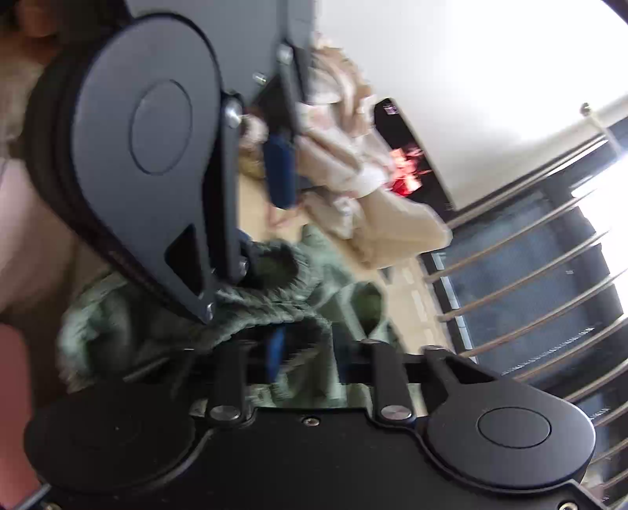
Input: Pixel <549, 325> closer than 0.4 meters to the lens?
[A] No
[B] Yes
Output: [A] No
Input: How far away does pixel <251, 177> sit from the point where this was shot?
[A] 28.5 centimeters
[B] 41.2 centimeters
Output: [A] 28.5 centimeters
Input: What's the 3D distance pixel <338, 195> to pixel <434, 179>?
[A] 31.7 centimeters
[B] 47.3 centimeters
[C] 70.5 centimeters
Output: [A] 31.7 centimeters
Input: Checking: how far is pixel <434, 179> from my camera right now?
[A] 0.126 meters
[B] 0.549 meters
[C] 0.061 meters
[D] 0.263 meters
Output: [B] 0.549 meters
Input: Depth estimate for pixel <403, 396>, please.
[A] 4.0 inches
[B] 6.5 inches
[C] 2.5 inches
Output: [C] 2.5 inches
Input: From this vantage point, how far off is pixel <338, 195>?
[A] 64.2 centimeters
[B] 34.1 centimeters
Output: [B] 34.1 centimeters
